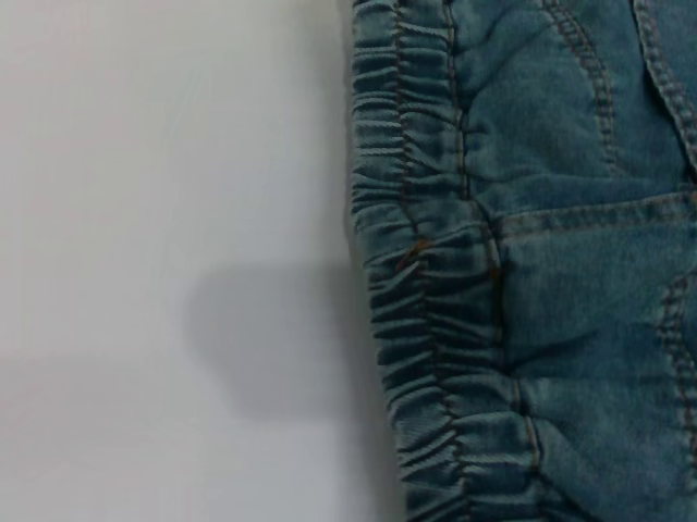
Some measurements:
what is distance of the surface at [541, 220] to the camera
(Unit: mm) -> Estimated at 243 mm.
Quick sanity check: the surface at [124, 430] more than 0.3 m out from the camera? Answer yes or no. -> No
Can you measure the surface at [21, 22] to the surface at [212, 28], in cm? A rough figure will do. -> Roughly 8 cm in a straight line.
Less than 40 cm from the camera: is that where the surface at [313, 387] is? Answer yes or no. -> Yes
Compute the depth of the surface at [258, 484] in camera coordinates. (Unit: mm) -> Estimated at 216 mm.
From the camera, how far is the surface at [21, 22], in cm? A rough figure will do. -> I'd estimate 28 cm.
